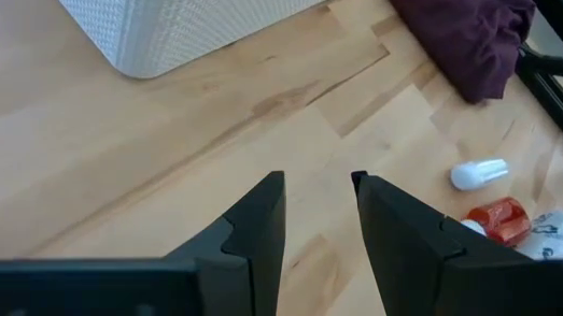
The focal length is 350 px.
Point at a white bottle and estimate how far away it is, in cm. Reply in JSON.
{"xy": [479, 175], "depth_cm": 37.6}
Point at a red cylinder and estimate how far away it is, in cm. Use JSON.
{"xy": [498, 218], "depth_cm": 34.7}
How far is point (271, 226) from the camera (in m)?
0.07
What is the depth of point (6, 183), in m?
0.18
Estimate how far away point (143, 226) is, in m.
0.20
